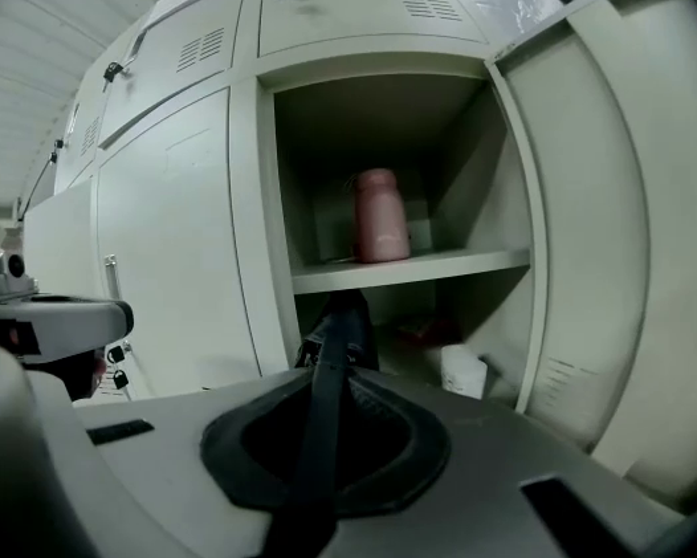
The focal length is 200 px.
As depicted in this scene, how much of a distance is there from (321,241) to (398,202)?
0.326 m

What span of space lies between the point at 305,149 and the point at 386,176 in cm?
17.4

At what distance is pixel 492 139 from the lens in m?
0.215

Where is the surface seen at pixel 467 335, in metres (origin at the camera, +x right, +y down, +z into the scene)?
(0.256, 0.124, 0.396)

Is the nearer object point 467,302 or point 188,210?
point 188,210

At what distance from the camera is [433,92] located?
0.201 meters

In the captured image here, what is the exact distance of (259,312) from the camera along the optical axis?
0.164 meters

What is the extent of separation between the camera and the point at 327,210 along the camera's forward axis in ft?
1.783

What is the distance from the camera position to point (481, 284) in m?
0.330

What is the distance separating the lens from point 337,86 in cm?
17.0

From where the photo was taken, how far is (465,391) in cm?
21.0

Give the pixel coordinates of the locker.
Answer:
(436, 130)

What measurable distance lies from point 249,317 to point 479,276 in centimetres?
37.2

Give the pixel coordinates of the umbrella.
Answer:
(341, 332)

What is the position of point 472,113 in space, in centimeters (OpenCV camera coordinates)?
(20.1, -25.6, 23.1)

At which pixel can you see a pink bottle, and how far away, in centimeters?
(379, 215), 26.7 centimeters

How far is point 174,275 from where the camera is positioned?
0.531 ft

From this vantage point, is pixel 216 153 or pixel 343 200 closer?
pixel 216 153

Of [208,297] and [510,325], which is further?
[510,325]

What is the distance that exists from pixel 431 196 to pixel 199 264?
20.77 inches
